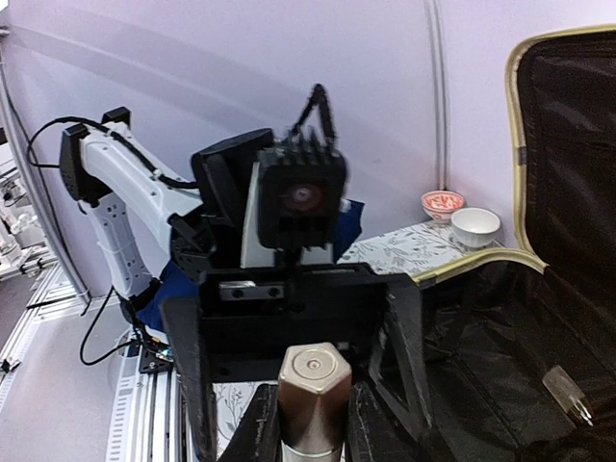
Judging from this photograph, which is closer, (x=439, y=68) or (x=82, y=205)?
(x=82, y=205)

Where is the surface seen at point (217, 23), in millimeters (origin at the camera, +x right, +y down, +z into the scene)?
(-193, -427, 570)

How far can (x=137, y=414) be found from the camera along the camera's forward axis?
0.438m

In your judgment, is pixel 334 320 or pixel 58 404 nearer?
pixel 334 320

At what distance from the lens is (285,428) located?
3.06 inches

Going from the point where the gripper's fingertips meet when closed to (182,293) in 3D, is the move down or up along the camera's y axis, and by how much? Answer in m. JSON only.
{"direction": "down", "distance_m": 0.046}

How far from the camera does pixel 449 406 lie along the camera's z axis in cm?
37.6

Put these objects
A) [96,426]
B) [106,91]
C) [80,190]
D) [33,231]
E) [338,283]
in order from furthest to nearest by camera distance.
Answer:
1. [33,231]
2. [106,91]
3. [96,426]
4. [80,190]
5. [338,283]

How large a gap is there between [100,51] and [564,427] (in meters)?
1.035

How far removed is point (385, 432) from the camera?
0.063 meters

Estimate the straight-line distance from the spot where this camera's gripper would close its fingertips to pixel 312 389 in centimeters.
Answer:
2.7

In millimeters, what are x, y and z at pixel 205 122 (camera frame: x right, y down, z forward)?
(-227, -232, 663)

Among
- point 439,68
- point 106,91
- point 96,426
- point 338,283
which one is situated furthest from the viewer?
point 439,68

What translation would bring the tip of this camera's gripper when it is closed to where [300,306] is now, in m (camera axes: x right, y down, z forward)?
(-0.006, -0.013, 0.073)

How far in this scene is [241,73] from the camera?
0.634 meters

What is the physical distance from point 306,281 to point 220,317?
0.050 meters

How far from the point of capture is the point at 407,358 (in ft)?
0.440

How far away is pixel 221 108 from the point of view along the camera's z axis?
0.658 meters

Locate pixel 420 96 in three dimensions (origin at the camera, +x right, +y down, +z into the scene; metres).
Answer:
(0.279, -0.335, 0.752)

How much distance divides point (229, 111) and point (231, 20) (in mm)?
200

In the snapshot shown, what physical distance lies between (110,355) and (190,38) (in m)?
0.679

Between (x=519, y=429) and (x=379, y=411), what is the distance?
41.5 cm

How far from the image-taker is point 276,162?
115 millimetres

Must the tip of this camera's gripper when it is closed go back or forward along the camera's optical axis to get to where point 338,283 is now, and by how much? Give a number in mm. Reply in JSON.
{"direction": "forward", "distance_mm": 71}

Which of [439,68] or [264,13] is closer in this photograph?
[264,13]

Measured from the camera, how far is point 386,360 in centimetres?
16.6

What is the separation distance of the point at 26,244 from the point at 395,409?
1547 mm
